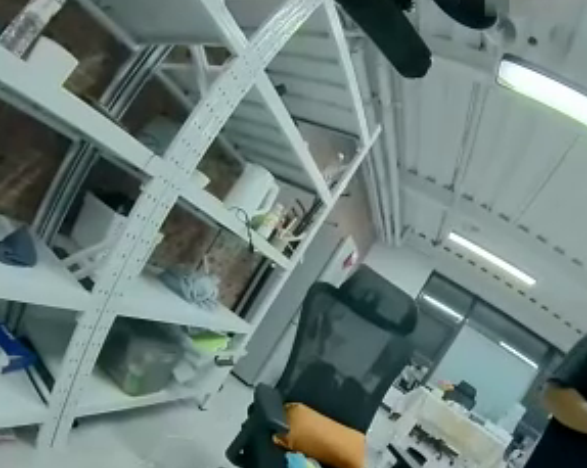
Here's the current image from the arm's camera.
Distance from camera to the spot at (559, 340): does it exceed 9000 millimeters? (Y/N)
N
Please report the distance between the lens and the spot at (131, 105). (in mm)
1210 millimeters
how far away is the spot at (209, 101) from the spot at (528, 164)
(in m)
2.569 meters
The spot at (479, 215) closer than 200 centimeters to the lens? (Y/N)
N
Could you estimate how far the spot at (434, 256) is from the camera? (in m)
4.771 meters
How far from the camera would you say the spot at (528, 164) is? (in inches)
89.0 inches
